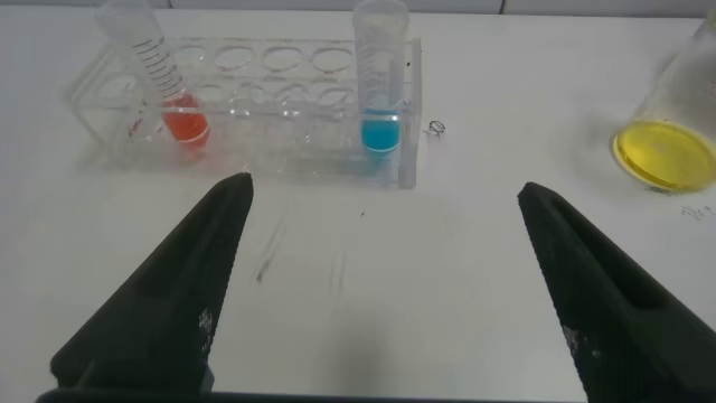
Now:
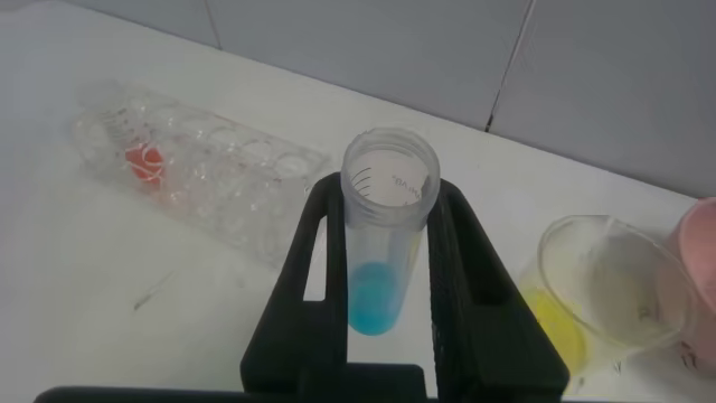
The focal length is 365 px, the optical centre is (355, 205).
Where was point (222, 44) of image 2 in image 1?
out of view
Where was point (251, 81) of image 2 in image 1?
[231, 28]
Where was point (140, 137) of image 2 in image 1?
[181, 77]
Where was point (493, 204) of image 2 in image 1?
[550, 68]
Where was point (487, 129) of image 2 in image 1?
[501, 11]
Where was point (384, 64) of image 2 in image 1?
out of view
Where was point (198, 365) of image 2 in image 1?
[374, 303]
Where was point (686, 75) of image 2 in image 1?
out of view
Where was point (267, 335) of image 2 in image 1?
on the gripper
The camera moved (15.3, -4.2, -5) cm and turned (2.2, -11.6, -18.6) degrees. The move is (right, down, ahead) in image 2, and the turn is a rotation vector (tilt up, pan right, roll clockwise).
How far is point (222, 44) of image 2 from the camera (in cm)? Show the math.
Same point in image 1: out of view, so can't triangulate
Estimated depth: about 52.8 cm
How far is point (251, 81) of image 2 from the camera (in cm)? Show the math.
Same point in image 1: (231, 28)
Lens distortion: small
With the camera's turn undone = (231, 28) rotated by (-2.2, 11.6, 18.6) degrees = (366, 33)
Disparity in x = 366 - 251 = 115 px
Pixels from centre = 366 - 355 = 11 px
Depth = (focal length * move right - pixels from centre * move ahead) / disparity = (365 * 15.3 - 11 * (-5)) / 115 = (5584.5 - (-55)) / 115 = 5639.5 / 115 = 49.0 cm
